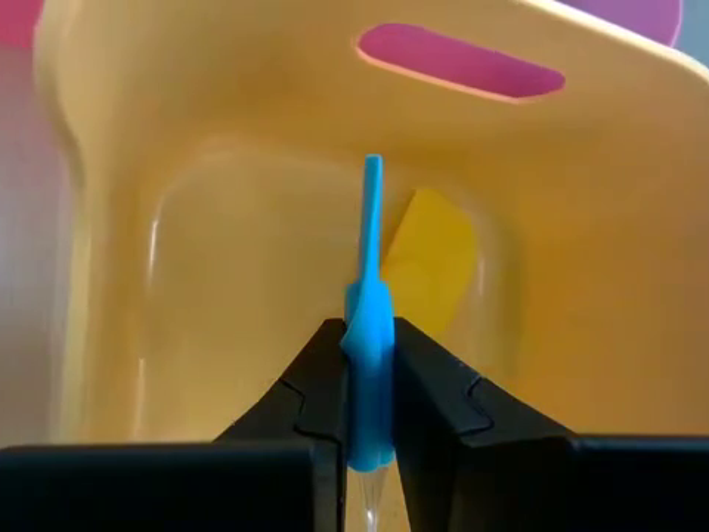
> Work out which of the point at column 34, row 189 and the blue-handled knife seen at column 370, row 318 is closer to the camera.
blue-handled knife seen at column 370, row 318
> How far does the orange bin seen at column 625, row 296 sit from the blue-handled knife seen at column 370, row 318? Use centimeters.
7.5
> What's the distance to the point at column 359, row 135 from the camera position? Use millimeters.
139
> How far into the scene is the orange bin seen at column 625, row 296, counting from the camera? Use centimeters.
12.5
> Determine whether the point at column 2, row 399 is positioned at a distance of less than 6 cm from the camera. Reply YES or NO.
NO.
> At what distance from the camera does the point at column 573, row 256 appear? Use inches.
5.5
